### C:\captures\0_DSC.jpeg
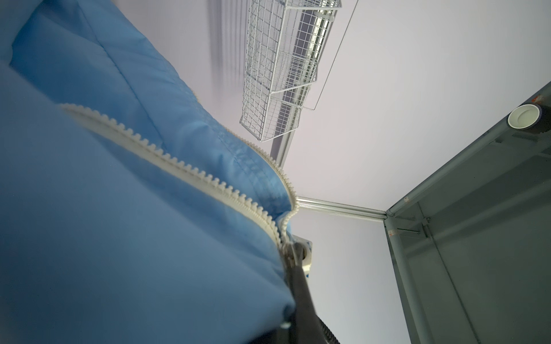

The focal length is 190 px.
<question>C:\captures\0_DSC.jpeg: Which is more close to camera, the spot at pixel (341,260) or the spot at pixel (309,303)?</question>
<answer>The spot at pixel (309,303)</answer>
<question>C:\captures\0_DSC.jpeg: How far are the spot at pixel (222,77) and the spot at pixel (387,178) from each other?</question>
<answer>25.0 in</answer>
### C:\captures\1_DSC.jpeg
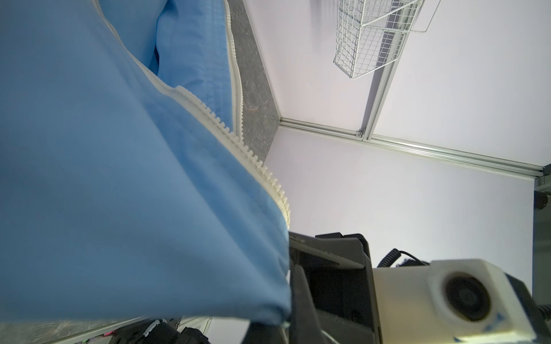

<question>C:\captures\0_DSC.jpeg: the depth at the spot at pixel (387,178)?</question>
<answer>28.0 in</answer>
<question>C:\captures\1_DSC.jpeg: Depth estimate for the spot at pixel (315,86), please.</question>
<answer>27.6 in</answer>
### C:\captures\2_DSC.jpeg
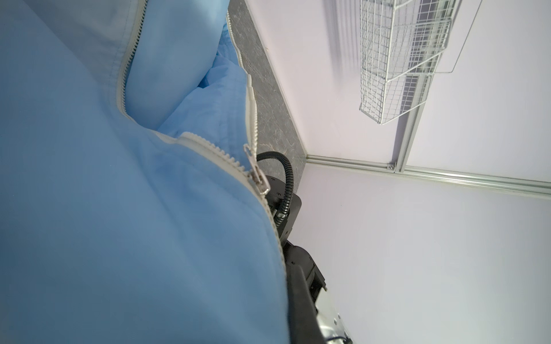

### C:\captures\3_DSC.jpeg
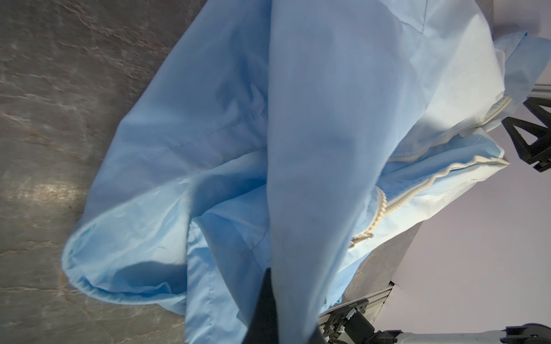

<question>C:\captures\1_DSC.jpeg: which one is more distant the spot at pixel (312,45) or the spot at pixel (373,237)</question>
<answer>The spot at pixel (373,237)</answer>
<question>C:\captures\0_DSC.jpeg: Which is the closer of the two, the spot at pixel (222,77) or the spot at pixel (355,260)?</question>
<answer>The spot at pixel (222,77)</answer>
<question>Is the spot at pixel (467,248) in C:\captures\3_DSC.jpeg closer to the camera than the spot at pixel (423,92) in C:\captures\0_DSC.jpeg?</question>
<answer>Nope</answer>
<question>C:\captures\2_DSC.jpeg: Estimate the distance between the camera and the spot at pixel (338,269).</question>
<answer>28.5 in</answer>
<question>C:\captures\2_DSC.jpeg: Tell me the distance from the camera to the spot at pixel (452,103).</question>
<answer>19.7 in</answer>
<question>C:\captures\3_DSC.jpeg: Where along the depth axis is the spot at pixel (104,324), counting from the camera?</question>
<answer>6.9 in</answer>
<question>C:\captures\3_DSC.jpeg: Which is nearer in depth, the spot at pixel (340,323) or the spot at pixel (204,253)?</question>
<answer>The spot at pixel (204,253)</answer>
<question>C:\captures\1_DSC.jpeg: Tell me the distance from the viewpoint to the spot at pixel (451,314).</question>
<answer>4.1 in</answer>
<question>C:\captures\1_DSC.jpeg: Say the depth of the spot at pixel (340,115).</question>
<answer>30.9 in</answer>
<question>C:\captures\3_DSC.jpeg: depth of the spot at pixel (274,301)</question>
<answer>2.6 in</answer>
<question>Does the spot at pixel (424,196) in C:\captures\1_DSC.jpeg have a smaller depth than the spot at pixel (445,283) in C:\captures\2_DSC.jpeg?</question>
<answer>Nope</answer>
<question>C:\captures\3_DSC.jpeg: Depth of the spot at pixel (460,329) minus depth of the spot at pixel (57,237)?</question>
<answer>18.3 in</answer>
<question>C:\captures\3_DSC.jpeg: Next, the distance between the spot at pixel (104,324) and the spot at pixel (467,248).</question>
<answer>33.3 in</answer>
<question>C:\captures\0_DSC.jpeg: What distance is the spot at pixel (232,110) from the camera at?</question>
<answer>21.9 in</answer>
